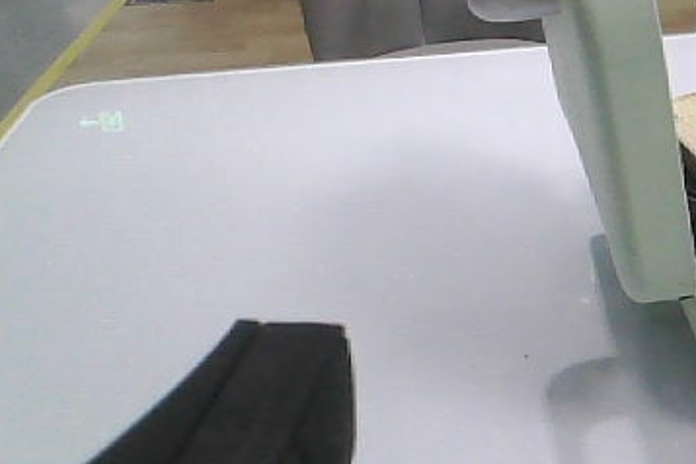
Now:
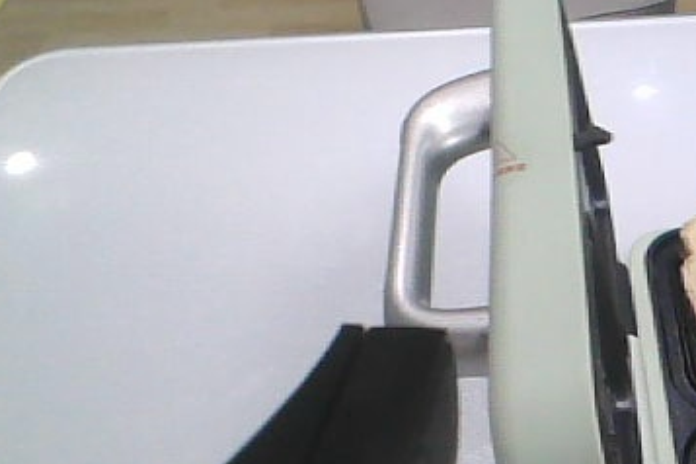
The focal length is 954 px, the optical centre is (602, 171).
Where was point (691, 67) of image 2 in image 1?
hidden
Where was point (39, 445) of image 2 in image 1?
[104, 309]
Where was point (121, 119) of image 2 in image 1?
[154, 116]
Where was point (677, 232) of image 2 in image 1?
hidden
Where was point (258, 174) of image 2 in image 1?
[283, 142]
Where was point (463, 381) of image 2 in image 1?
[485, 249]
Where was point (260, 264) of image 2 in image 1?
[292, 193]
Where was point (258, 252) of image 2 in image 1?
[290, 186]
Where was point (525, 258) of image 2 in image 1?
out of view
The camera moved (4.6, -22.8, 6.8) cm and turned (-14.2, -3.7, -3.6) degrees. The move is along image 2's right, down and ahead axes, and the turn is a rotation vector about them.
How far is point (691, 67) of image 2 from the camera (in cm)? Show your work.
Match in image 1: hidden, so can't triangulate
Depth ≈ 77.5 cm
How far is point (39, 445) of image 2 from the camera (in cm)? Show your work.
Match in image 1: (104, 309)
Lens distortion: small
Without the rotation = (104, 309) rotated by (14.2, 3.7, 3.6) degrees = (180, 42)
Shift in y = 42 − 445 = -403 px
Pixels from centre = 42 − 171 = -129 px
Depth = (focal length × move down − pixels from centre × move ahead) / shift = (954 × (-22.8) − (-129) × 6.8) / (-403) = (-21751.2 − (-877.2)) / (-403) = -20874 / (-403) = 51.8 cm
